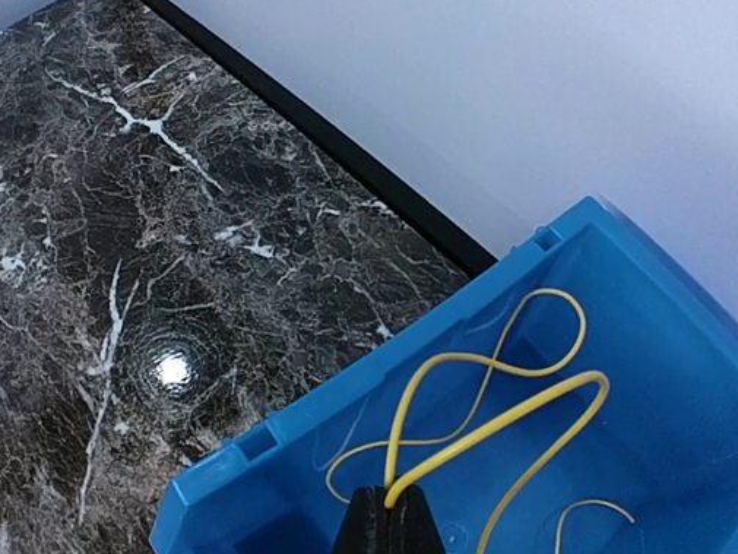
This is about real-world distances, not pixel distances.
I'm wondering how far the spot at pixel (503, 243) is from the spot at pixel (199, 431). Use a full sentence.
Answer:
Going straight from the spot at pixel (199, 431) to the spot at pixel (503, 243) covers 220 mm.
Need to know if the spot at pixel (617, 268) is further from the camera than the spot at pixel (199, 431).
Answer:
No
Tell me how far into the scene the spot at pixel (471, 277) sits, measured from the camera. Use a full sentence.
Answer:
By my estimate, the spot at pixel (471, 277) is 325 mm from the camera.
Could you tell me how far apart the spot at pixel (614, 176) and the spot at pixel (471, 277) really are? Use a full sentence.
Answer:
The actual distance between the spot at pixel (614, 176) and the spot at pixel (471, 277) is close to 126 mm.
